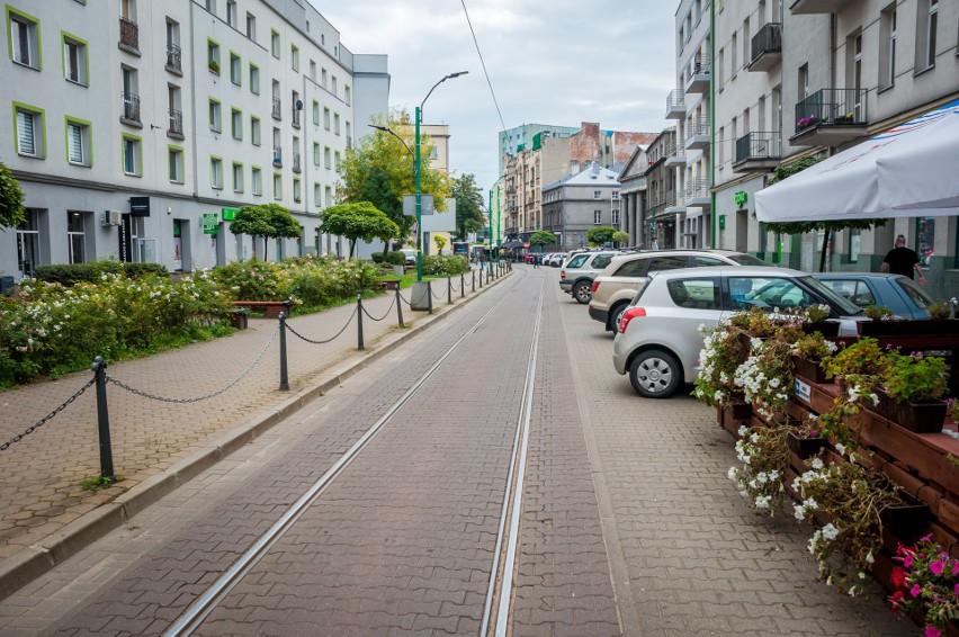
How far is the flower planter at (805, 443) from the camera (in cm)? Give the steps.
Opposite edges: (788, 443), (823, 443)
Physical span ≈ 21.5 cm
Span in pixels = 823 - 788 = 35 px
Focal length ≈ 780 px
Depth = focal length × physical span / span in pixels = 780 × 21.5 / 35 = 479.1 cm
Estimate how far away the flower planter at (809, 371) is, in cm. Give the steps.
Opposite edges: (793, 356), (826, 381)
Physical span ≈ 26.6 cm
Span in pixels = √((826 - 793)² + (381 - 356)²) = 41 px
Depth = focal length × physical span / span in pixels = 780 × 26.6 / 41 = 506.0 cm
